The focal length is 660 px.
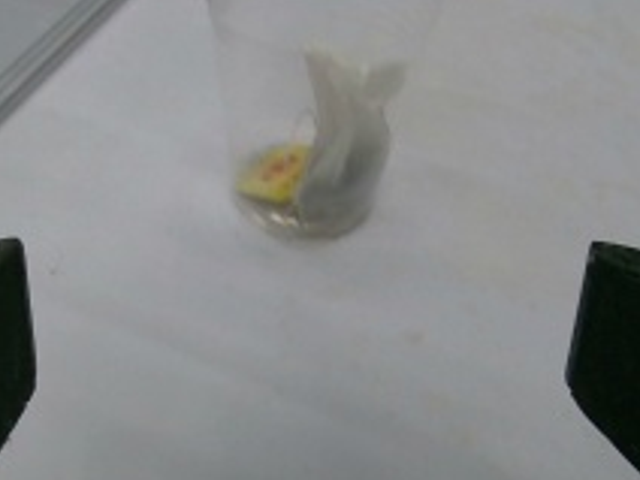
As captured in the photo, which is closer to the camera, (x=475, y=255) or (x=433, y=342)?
(x=433, y=342)

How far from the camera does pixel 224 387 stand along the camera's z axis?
0.583ft

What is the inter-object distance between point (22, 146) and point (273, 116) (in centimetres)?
11.2

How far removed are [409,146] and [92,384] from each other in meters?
0.141

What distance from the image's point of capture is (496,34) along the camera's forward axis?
30.2 centimetres

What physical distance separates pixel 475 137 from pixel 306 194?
88 millimetres

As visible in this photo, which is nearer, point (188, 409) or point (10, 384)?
point (10, 384)

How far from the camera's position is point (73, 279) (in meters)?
0.196

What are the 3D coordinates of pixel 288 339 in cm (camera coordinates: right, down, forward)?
(-1.0, 2.9, 19.0)

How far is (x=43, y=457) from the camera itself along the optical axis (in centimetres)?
16.0

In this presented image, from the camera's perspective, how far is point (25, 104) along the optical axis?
0.246 m

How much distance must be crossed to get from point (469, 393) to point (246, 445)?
0.063 meters

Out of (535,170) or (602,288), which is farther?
(535,170)

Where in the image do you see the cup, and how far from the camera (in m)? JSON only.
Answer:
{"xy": [327, 55], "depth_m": 0.154}

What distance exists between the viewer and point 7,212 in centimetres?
21.0

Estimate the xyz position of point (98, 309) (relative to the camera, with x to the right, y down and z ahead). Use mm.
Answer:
(-66, 21, 190)

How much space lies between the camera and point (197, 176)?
0.228 metres

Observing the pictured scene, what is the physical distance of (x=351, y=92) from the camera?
16.5 centimetres
